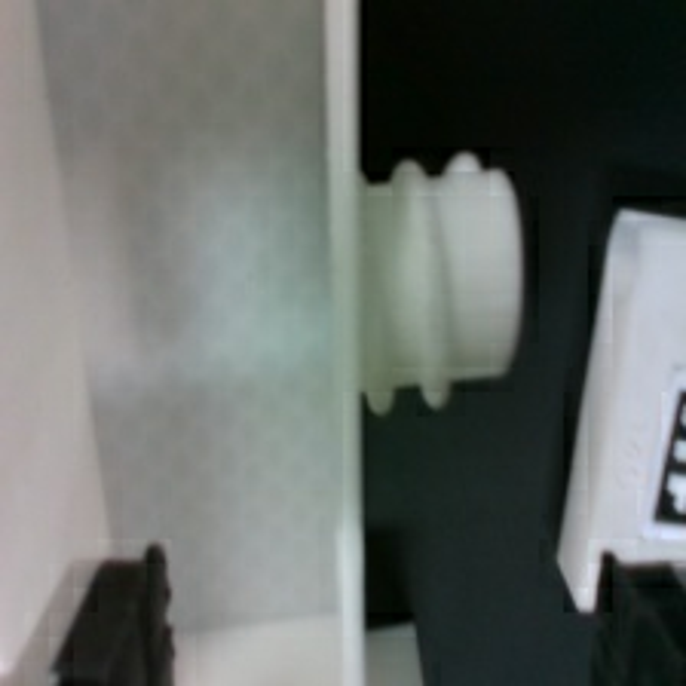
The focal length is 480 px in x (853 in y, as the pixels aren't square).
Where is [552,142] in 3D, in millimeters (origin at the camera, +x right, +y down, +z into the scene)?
(48, -26, 114)

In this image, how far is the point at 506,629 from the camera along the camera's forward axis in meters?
0.141

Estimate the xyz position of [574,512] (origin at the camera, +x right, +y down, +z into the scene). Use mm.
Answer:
(59, 26, 128)

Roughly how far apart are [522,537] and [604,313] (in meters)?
0.041

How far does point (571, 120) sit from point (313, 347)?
6.8 cm

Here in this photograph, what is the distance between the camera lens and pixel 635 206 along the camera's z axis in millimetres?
118

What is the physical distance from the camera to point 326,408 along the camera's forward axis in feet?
0.405

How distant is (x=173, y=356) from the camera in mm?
119

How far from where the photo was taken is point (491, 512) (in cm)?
13.3

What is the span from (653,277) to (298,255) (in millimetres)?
80

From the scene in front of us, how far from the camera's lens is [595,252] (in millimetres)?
120

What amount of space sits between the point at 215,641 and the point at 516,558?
8.5 cm

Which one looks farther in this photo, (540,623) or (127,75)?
(540,623)

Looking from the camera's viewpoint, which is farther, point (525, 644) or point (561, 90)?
point (525, 644)

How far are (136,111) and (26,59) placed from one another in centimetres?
2.2

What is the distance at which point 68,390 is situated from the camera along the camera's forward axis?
114 mm

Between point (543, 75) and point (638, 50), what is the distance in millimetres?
22

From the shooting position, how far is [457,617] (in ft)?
0.456

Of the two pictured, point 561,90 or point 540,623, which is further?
point 540,623

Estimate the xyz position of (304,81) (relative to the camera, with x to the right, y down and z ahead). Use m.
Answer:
(-0.010, -0.032, 0.108)

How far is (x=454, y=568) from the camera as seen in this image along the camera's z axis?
136 mm
